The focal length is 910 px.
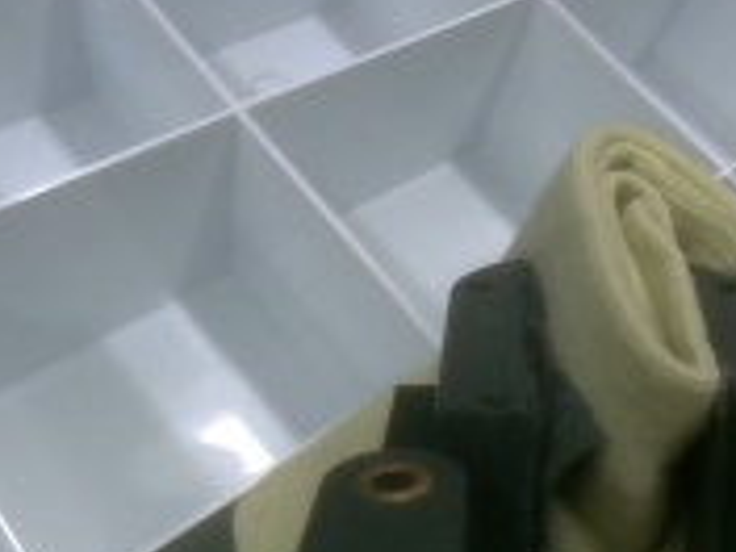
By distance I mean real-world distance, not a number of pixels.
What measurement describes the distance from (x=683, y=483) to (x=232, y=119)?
0.116 m

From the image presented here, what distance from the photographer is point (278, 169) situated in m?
0.171

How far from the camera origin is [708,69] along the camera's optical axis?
0.258 m

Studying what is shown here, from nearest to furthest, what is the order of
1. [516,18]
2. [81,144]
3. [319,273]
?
[319,273] < [516,18] < [81,144]

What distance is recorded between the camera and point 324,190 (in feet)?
0.718

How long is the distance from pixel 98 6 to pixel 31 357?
75mm

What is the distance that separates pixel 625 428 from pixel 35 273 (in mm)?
124

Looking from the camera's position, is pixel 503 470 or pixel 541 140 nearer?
pixel 503 470

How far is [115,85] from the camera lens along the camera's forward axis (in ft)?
0.724

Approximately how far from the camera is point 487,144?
9.48 inches

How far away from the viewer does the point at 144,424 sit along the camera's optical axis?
197 millimetres

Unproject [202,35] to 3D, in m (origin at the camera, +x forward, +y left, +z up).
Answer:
(0.245, 0.042, 0.063)

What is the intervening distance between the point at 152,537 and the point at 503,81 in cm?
13.1

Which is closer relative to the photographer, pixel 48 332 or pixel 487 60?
pixel 48 332

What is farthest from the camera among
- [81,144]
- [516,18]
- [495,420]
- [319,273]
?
[81,144]

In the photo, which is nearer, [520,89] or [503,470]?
[503,470]

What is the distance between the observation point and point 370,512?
65 mm

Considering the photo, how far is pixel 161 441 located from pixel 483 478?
13.3 cm

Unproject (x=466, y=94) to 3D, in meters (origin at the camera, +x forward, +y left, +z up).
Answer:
(0.221, -0.024, 0.045)

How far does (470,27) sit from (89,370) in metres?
0.110

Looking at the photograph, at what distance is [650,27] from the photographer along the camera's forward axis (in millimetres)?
253

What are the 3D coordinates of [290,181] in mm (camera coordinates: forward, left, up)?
(170, 13, 17)

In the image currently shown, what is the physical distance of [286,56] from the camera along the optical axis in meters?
0.257
